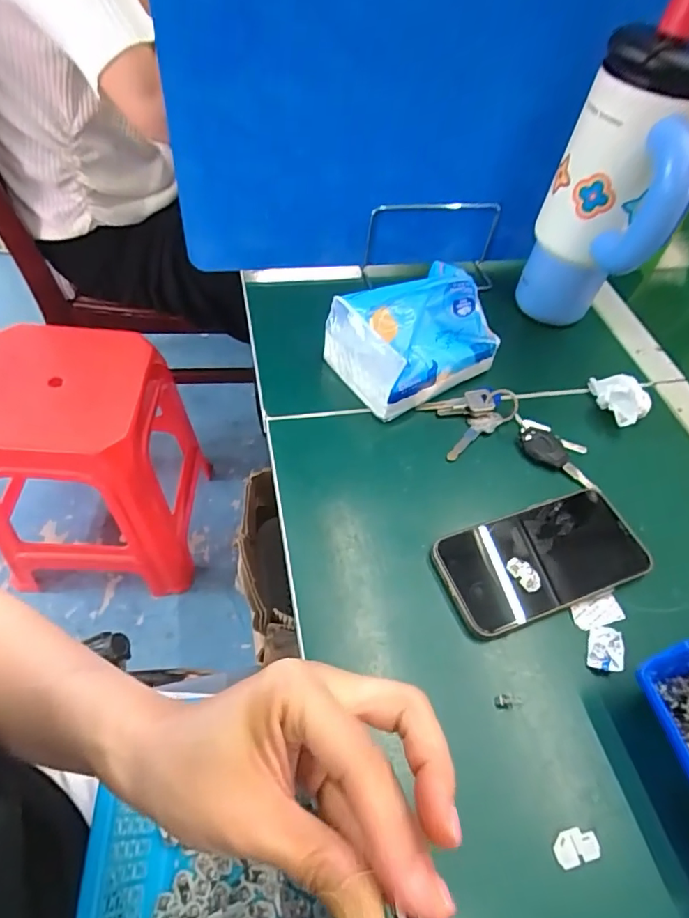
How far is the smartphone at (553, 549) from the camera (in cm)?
38.8
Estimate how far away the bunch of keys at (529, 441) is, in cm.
45.9
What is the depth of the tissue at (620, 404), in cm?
49.2
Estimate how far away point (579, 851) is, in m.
0.289
